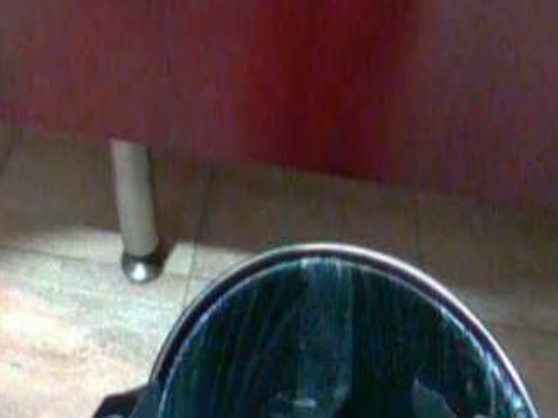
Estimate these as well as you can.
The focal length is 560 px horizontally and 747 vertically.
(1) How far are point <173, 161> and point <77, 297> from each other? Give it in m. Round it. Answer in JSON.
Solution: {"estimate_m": 0.22}
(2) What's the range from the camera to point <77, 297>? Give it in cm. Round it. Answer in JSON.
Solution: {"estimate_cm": 66}
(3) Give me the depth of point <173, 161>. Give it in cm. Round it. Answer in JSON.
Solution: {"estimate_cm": 81}
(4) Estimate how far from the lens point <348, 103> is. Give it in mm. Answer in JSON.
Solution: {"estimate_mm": 499}
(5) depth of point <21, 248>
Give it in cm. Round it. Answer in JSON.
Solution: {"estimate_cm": 69}
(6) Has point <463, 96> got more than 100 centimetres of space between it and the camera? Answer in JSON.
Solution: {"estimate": false}
